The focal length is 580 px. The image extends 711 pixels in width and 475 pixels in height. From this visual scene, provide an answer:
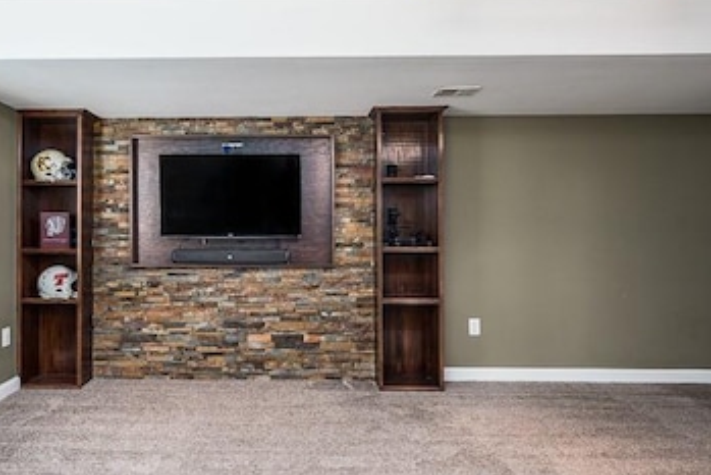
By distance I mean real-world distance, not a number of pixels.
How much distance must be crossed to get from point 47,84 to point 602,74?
3.34 metres

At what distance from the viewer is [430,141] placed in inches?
184

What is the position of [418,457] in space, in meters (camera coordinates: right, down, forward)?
(0.31, 1.14, 3.07)

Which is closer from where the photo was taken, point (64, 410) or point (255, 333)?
point (64, 410)

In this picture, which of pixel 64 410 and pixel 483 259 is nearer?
pixel 64 410

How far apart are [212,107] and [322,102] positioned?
82cm

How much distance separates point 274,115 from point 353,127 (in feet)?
2.11

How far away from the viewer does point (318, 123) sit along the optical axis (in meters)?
4.64

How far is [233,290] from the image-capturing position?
4.58 meters

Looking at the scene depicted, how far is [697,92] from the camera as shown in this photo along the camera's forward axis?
4190 millimetres

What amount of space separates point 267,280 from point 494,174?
1.99 m

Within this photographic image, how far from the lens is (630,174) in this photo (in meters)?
4.92

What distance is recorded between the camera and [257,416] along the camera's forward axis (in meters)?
3.65

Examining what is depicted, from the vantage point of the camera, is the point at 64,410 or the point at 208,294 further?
the point at 208,294

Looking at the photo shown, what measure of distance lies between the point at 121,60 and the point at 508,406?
10.7ft

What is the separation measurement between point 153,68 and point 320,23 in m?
0.96

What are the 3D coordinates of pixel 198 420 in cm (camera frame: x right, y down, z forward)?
(-99, 115, 350)

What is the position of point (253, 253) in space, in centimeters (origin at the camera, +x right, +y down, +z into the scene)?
(-83, 13, 453)

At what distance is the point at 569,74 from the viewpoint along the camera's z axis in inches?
143

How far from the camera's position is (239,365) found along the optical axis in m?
4.57

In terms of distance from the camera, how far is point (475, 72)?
3.52 meters
